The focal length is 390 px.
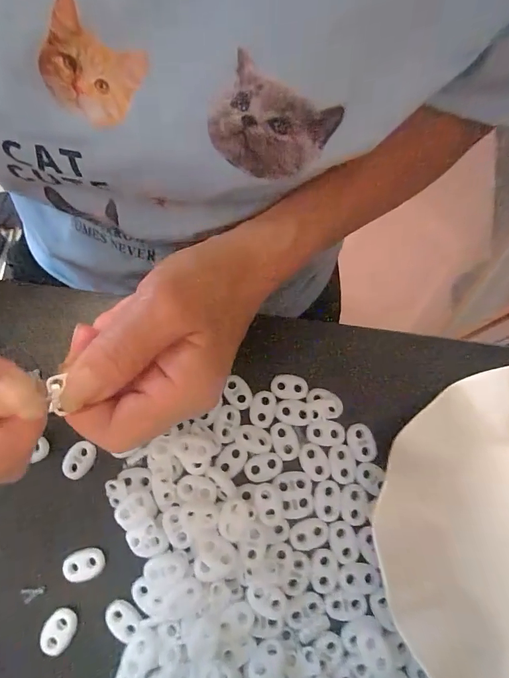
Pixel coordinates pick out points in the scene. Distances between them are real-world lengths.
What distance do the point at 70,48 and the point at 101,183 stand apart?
0.222 feet

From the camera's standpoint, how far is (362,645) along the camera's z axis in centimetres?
19.6

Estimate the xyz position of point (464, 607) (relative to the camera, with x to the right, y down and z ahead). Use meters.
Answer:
(0.112, 0.144, 0.204)

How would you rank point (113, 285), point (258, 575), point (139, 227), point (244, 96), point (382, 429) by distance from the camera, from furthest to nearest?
point (113, 285), point (139, 227), point (382, 429), point (258, 575), point (244, 96)

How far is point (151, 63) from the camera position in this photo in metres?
0.172

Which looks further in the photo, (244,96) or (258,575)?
(258,575)

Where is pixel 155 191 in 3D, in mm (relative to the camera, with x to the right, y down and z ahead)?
(-60, -88, 233)

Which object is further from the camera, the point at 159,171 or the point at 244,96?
the point at 159,171

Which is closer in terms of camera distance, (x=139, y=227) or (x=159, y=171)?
(x=159, y=171)

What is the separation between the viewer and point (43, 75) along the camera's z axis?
174 mm

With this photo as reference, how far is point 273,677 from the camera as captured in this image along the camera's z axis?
189mm

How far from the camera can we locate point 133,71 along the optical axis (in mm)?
175

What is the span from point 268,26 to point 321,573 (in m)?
0.260

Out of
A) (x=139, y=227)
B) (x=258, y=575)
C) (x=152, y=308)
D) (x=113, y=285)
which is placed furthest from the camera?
(x=113, y=285)

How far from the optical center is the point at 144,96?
18.1 cm

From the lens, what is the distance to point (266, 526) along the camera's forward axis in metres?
0.209

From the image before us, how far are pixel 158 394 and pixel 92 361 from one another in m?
0.031

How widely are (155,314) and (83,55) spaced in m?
0.120

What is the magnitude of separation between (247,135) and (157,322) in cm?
10.4

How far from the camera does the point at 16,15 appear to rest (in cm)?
15.6

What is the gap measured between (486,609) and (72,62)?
34.0 centimetres

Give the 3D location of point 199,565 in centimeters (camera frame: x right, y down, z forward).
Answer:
(-3.0, 12.1, 19.8)

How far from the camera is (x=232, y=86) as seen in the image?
0.174 metres
